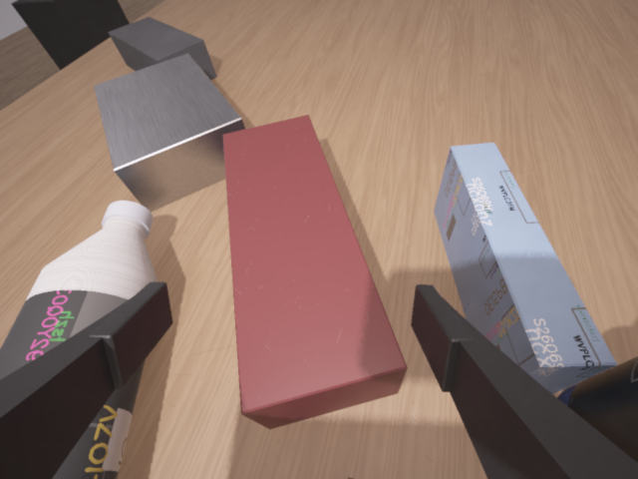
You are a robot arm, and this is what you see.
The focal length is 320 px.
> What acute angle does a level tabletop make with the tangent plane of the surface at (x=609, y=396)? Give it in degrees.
About 90°.
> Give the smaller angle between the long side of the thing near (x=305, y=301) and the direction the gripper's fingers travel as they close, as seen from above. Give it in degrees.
About 77°.
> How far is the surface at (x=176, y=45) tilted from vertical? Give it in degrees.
About 89°.
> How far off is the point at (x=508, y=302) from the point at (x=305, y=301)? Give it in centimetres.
About 9.1 cm.
